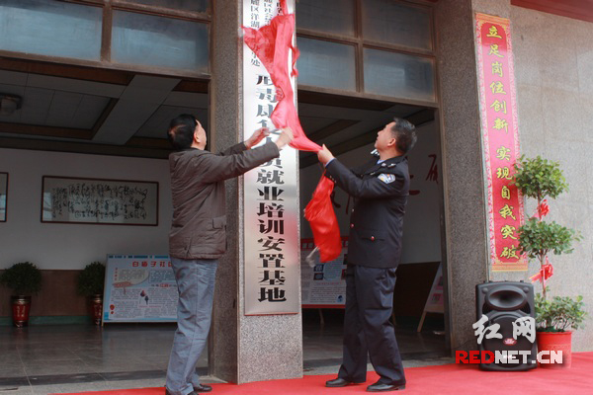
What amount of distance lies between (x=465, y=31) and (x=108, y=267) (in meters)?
6.51

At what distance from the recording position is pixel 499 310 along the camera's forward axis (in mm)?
3828

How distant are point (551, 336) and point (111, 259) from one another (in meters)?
6.86

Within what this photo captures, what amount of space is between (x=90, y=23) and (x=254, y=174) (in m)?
1.43

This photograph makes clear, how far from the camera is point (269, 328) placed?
137 inches

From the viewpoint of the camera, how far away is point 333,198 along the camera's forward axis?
31.2ft

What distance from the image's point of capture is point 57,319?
902cm

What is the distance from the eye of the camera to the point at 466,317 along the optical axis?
438 cm

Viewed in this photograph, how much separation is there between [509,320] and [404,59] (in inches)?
85.1

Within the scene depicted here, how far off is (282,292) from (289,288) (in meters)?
0.05

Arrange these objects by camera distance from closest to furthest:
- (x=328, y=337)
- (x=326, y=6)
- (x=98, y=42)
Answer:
(x=98, y=42), (x=326, y=6), (x=328, y=337)

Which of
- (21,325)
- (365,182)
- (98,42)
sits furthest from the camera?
(21,325)

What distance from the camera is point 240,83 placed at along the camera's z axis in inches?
143

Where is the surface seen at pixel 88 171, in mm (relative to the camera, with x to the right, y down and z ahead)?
(-3344, -421, 9453)

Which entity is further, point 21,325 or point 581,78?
point 21,325

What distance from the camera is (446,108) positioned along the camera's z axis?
4730mm

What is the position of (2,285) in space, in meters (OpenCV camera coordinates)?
(-4.36, 1.31, 8.71)

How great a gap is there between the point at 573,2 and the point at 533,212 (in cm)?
190

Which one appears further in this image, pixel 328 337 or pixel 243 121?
pixel 328 337

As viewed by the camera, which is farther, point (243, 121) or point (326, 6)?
point (326, 6)

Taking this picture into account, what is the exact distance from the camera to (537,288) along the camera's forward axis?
455cm

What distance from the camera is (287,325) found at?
11.6 ft

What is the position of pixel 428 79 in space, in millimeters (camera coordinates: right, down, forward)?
(1077, -964, 4801)
